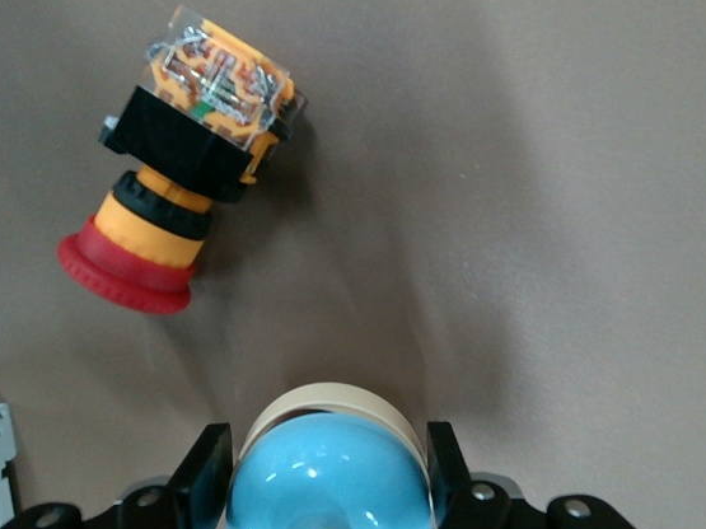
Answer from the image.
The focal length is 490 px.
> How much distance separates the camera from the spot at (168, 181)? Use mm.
Approximately 129mm.
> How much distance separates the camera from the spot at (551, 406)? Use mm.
Approximately 155mm.
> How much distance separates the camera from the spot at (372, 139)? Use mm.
Approximately 147mm.
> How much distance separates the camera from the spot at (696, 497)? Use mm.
Approximately 155mm.
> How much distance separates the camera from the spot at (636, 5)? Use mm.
Approximately 134mm.
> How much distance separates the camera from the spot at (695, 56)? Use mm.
Approximately 134mm.
